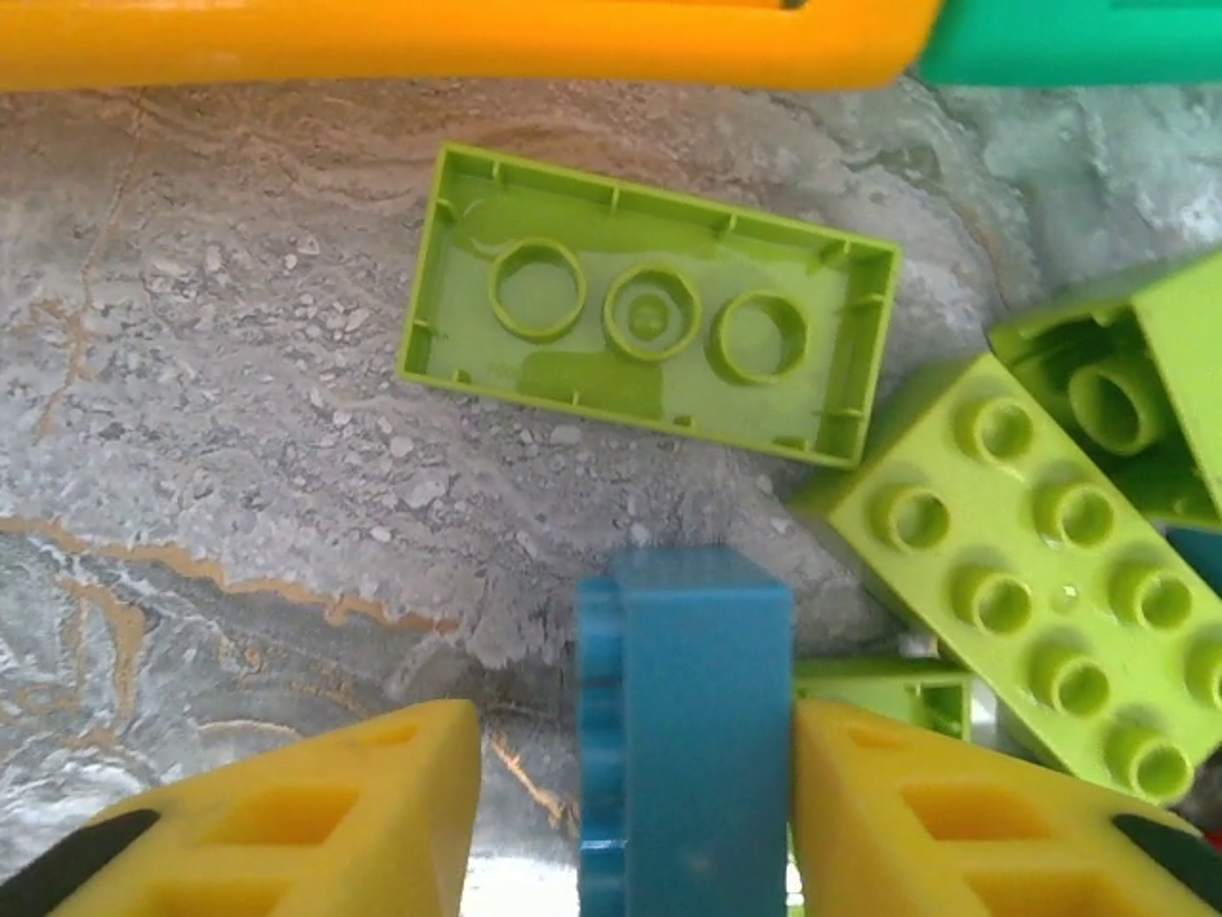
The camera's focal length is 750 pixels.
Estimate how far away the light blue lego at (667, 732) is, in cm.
8.7
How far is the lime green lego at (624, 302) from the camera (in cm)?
10.1
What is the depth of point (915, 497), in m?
0.099
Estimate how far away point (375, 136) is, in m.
0.109
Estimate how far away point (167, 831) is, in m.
0.060
